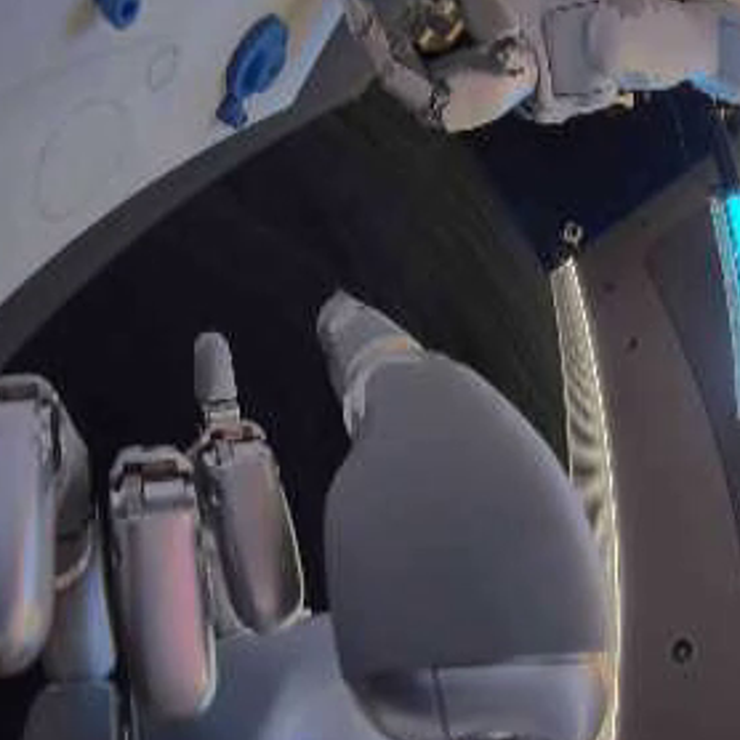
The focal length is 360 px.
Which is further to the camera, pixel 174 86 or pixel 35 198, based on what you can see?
pixel 174 86

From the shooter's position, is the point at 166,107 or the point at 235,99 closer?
the point at 166,107

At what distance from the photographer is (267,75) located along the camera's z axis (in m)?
0.24

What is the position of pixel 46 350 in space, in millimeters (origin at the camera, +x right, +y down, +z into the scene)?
(-246, -18, 203)

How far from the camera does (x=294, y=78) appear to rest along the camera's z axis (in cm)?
34.8

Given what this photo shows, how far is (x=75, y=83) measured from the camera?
105 millimetres

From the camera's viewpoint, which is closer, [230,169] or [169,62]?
[169,62]

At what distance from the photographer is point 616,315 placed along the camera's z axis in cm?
240.4

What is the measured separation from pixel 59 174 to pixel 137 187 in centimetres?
8.9

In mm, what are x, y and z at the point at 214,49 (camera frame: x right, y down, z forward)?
(-93, -171, 186)

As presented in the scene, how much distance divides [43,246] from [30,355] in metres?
0.09

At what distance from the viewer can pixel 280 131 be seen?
0.49 meters

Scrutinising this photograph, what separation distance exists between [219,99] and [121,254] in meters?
0.14

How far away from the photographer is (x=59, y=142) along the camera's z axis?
0.386ft

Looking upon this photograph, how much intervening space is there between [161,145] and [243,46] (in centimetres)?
8.2

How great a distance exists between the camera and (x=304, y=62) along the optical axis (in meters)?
0.34

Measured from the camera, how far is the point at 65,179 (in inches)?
5.40
